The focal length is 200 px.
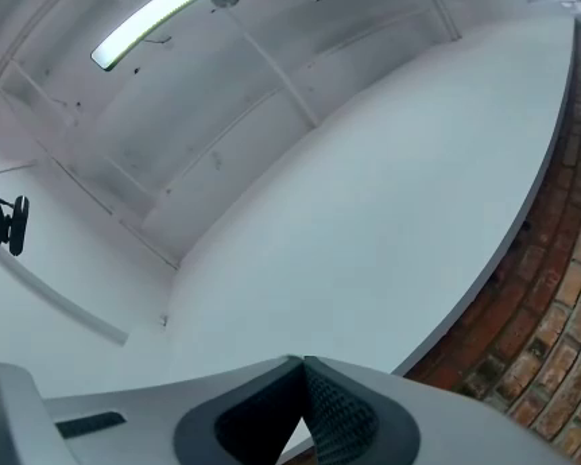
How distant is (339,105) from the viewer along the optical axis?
5.596ft

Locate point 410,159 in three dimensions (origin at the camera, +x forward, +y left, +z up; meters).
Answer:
(0.607, -0.392, 0.253)

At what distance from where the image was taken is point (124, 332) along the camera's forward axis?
2.589 ft

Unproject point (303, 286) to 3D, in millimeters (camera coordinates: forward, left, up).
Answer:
(545, -36, -148)

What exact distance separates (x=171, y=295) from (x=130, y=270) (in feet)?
1.091

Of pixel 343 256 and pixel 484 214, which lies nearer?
pixel 484 214

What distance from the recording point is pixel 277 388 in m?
0.075

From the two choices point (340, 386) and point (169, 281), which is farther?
point (169, 281)

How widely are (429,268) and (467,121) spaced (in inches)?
24.53

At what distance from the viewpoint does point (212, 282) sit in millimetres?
973

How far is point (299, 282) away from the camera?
1.856 feet

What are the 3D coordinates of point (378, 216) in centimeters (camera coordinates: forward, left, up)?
(53.6, -24.0, 4.9)

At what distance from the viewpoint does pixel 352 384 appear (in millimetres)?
68

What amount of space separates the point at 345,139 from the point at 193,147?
124.6 cm

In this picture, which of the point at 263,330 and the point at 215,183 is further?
the point at 215,183

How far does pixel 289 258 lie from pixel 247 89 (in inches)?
63.02

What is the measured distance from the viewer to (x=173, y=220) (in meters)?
1.619

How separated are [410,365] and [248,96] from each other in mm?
1986

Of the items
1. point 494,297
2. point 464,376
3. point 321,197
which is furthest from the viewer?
point 321,197

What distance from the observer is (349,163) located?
0.853 metres

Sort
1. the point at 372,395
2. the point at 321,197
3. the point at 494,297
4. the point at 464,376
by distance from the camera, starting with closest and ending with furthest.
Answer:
the point at 372,395 → the point at 464,376 → the point at 494,297 → the point at 321,197

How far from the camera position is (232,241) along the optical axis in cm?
113.2

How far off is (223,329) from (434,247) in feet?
2.266
